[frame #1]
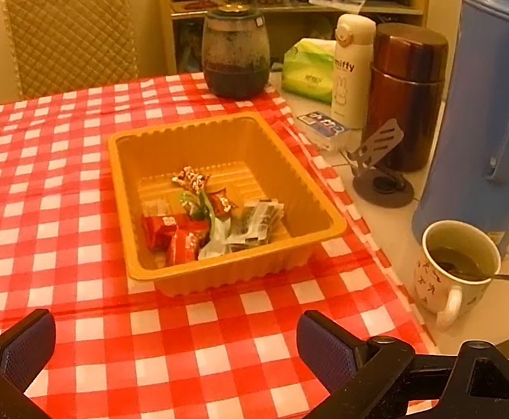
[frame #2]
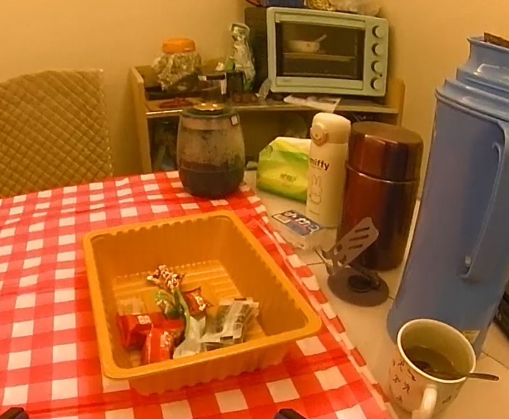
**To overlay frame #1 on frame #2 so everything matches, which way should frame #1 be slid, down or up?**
down

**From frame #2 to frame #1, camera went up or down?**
down

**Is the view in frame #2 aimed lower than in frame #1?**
no

